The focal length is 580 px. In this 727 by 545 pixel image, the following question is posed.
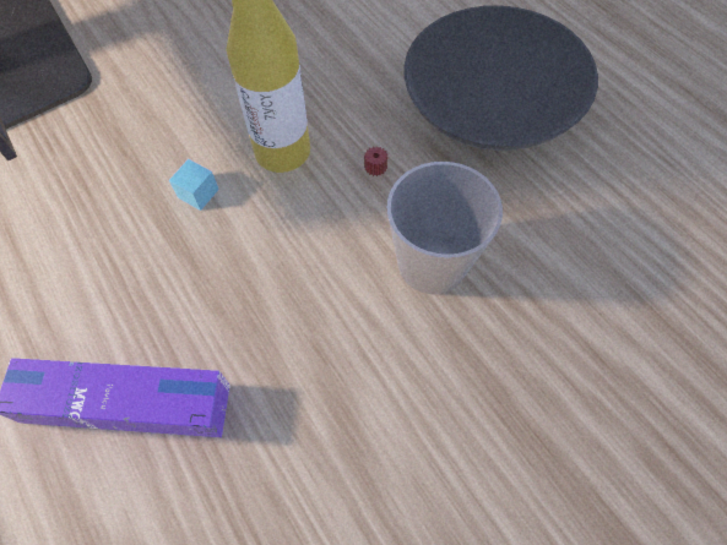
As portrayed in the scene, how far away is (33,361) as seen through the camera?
463mm

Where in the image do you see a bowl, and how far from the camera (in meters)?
(500,77), 0.648 meters

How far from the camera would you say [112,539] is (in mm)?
442

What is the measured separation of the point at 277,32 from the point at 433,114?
207 mm

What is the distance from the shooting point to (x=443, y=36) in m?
0.642

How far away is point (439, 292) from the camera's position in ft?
1.737

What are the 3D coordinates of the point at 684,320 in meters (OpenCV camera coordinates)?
(0.277, 0.041, 0.524)

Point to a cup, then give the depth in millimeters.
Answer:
(441, 223), 543 millimeters

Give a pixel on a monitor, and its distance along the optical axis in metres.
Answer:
[7, 55], 0.666 metres

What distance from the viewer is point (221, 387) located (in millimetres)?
468

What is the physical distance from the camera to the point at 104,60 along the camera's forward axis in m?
0.674

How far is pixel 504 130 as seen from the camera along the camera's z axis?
0.615 m

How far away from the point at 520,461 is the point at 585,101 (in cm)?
35.4

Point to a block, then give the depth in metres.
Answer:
[194,184], 0.555 metres

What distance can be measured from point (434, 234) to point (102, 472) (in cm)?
35.7

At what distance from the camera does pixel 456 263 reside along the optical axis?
1.509 ft

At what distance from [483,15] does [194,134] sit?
0.340 m

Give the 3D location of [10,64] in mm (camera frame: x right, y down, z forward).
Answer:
(-416, -246, 660)
